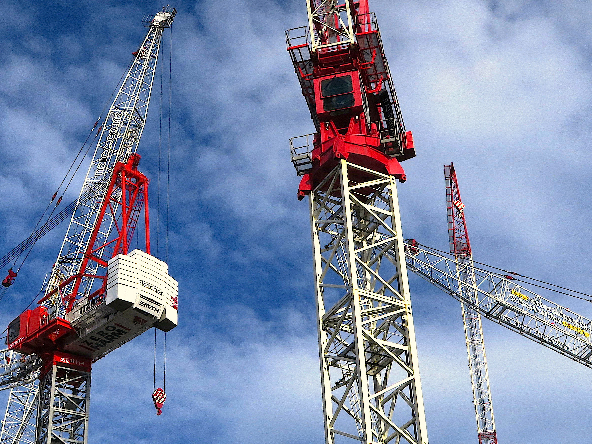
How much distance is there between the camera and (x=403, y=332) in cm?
3852

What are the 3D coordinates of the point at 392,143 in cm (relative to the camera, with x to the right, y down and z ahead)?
(497, -404, 4361)

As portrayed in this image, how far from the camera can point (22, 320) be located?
78.0m

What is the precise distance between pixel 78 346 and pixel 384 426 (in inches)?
1789

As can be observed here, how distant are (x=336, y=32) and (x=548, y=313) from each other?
127ft

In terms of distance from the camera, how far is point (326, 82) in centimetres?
4430

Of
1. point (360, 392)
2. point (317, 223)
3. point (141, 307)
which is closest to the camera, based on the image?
point (360, 392)

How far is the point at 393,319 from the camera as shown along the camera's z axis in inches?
1551

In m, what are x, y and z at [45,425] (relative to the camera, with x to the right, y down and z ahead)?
(-22.06, 17.91, 74.52)

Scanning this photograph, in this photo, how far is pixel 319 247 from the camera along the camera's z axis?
41.2m

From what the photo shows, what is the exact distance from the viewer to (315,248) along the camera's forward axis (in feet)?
135

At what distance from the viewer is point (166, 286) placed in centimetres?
7298

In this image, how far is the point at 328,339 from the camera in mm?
38207

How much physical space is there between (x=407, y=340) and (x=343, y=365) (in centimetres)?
311

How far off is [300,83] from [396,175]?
8.18 meters

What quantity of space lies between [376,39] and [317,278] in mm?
13842

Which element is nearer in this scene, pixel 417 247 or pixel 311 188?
pixel 311 188

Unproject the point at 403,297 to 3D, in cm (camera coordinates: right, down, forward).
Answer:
(497, 348, 3880)

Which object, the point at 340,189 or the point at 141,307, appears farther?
the point at 141,307

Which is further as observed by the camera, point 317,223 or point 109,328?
point 109,328

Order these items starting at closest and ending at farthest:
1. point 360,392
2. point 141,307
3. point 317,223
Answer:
1. point 360,392
2. point 317,223
3. point 141,307

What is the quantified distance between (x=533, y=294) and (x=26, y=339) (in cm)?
4546

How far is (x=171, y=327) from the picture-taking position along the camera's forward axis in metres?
74.0
